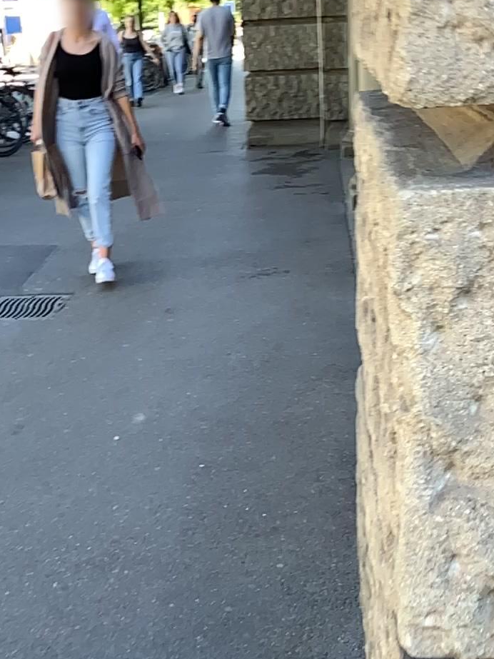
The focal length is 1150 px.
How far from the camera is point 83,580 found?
2.96 metres

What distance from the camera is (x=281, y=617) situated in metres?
2.73

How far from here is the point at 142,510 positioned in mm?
3384

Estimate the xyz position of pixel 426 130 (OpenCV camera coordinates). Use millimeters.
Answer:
(175, -195, 1130)

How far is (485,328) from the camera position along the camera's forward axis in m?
0.98

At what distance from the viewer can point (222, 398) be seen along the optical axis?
14.3 feet

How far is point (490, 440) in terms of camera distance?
1.00 metres

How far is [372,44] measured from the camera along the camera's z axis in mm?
1238

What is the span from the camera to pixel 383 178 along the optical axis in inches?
44.6

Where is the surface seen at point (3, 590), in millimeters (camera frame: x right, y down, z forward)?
(-625, 670, 2924)

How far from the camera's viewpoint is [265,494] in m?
3.45

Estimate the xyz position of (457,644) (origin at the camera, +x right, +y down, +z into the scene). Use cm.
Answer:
(19, 29, 106)
